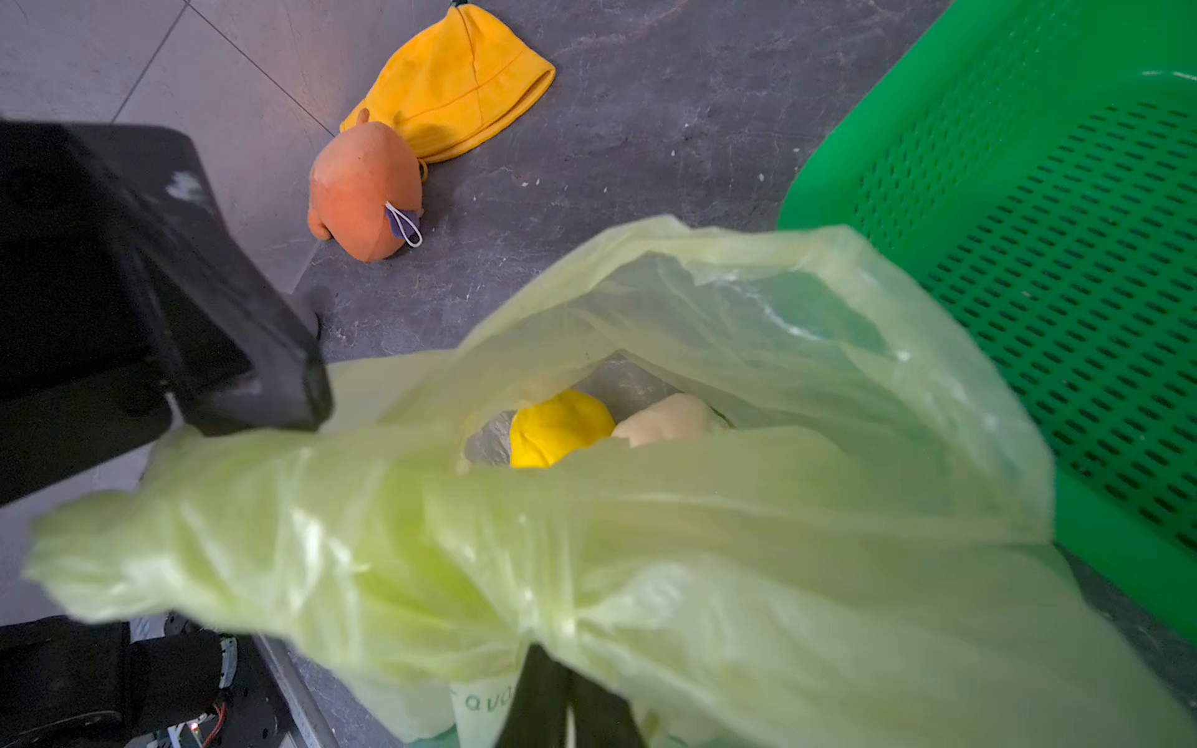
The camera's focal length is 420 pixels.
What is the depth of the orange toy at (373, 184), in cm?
36.3
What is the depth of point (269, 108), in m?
0.496
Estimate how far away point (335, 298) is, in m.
0.466
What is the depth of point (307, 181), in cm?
55.0
